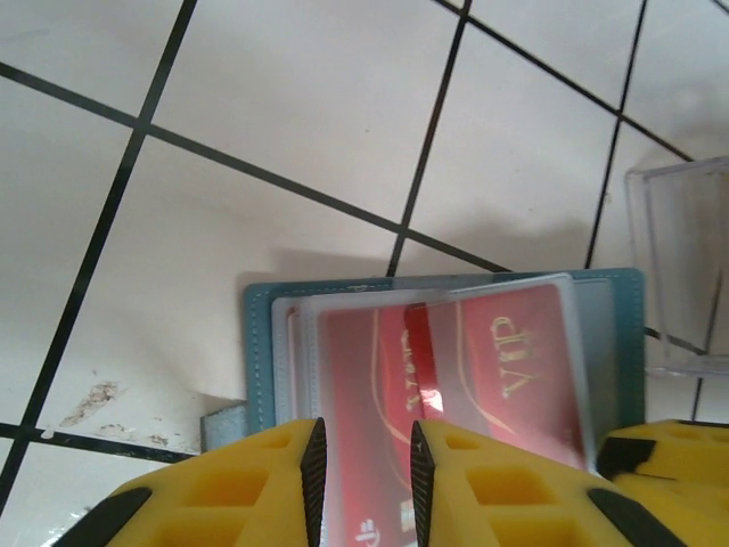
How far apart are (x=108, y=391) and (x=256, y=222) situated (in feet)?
0.235

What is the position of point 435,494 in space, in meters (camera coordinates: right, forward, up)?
(0.011, 0.066, -0.032)

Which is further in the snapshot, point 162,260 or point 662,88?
point 662,88

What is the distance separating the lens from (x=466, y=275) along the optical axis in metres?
0.191

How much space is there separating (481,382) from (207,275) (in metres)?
0.102

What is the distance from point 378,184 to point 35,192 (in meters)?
0.113

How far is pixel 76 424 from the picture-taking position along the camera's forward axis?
0.448ft

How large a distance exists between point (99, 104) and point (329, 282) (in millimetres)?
94

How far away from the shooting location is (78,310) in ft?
0.450

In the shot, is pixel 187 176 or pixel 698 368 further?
pixel 698 368

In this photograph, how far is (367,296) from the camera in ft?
0.519

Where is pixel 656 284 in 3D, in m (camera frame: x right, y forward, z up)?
(0.155, 0.235, -0.004)

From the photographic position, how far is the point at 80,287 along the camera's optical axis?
0.138m

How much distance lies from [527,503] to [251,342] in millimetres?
108

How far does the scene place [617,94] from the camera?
0.752 ft

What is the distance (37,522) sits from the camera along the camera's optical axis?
13.2cm

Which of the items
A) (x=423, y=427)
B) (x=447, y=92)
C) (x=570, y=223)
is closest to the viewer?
(x=423, y=427)

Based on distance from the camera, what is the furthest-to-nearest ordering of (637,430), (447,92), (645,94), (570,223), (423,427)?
1. (645,94)
2. (570,223)
3. (447,92)
4. (637,430)
5. (423,427)

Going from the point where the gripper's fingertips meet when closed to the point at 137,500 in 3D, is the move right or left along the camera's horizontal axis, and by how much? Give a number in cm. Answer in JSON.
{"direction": "left", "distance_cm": 3.2}

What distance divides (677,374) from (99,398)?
0.887 ft

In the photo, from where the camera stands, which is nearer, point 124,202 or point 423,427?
point 423,427

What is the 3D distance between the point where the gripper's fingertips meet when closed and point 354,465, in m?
0.063

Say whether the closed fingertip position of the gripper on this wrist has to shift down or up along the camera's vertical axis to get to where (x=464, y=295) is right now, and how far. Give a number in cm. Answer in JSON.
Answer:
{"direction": "up", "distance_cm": 2.7}

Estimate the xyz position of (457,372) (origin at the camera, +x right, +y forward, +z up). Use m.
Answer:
(0.034, 0.160, -0.034)

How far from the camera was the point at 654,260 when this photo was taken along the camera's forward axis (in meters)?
0.234

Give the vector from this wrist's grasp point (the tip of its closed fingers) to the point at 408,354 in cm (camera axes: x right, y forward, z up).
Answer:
(1.5, 6.6, 0.6)

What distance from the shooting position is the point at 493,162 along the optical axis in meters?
0.198
